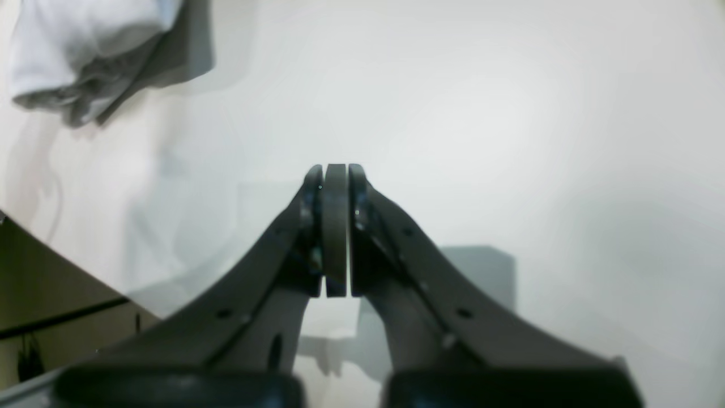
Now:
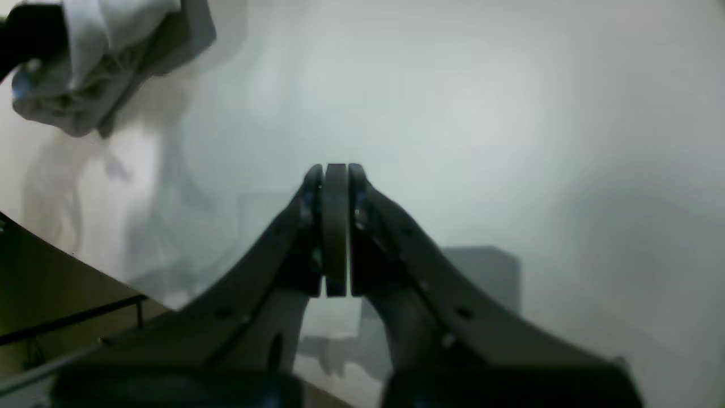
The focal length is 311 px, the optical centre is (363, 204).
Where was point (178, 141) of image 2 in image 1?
[175, 136]
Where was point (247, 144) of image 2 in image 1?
[244, 143]
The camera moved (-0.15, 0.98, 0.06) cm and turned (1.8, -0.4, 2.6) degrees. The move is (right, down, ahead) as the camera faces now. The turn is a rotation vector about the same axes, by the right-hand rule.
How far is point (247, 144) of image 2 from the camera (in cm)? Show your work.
Same point in image 1: (244, 143)
Lens distortion: small
Without the rotation = (244, 143) rotated by (-1.8, 0.4, -2.6) degrees = (245, 159)
Parallax in y = 159 - 144 = 15 px
Pixels from centre = 159 - 204 = -45 px
Depth = (focal length × move down - pixels from centre × move ahead) / parallax = (311 × 0.98 - (-45) × 0.06) / 15 = (304.78 - (-2.7)) / 15 = 307.48 / 15 = 20.5 cm
